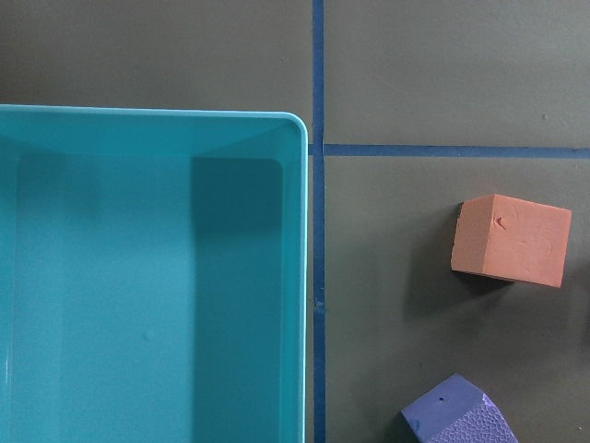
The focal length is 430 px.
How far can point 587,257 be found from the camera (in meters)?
0.392

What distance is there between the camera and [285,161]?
1.209 feet

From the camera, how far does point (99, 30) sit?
1.213ft

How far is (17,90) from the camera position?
363mm

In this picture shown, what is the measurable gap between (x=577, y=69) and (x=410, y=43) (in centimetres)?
16.1

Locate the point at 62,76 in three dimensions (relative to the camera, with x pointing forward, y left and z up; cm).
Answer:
(36.6, 20.0, 12.6)

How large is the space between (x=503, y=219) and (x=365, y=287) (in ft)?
0.410

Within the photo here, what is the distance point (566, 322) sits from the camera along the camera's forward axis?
38.9cm

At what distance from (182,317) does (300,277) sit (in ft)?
0.471

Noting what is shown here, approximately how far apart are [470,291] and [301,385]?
19.5 centimetres

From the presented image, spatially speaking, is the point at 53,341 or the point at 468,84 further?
the point at 468,84

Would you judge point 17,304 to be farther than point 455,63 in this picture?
No

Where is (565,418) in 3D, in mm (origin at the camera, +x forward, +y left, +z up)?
(386, -245, -177)

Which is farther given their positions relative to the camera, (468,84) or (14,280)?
(468,84)

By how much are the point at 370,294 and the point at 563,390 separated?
199 mm

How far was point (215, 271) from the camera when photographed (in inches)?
14.49

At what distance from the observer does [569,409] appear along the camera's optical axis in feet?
1.267

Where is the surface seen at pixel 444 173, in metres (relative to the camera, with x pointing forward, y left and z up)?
(0.386, -0.135, 0.045)

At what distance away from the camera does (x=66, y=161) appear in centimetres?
36.2

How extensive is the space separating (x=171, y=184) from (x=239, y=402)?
196 millimetres

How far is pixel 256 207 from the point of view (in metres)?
0.372
